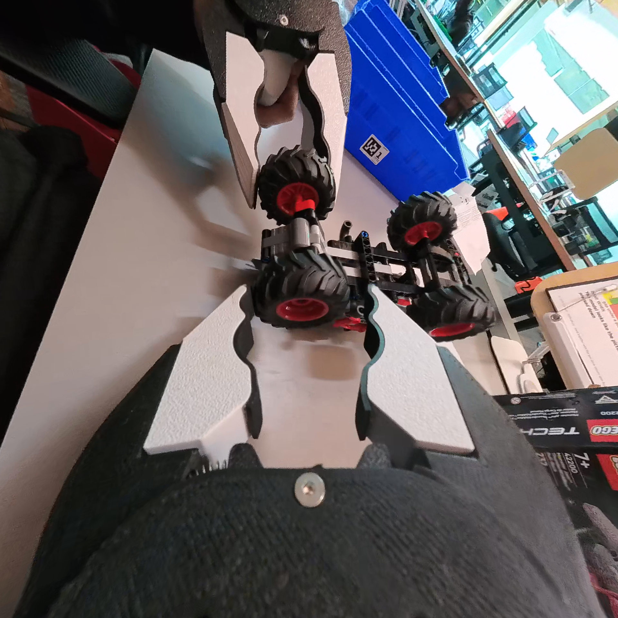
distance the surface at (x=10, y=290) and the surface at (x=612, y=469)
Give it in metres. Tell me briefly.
That's roughly 0.512 m.
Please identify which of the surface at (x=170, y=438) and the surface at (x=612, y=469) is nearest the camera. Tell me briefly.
Pretty sure it's the surface at (x=170, y=438).
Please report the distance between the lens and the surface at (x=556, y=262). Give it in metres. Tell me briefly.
Close to 1.490 m.
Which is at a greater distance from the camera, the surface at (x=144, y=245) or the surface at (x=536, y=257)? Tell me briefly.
The surface at (x=536, y=257) is farther.
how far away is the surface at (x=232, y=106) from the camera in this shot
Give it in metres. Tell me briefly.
It's roughly 0.168 m from the lens.
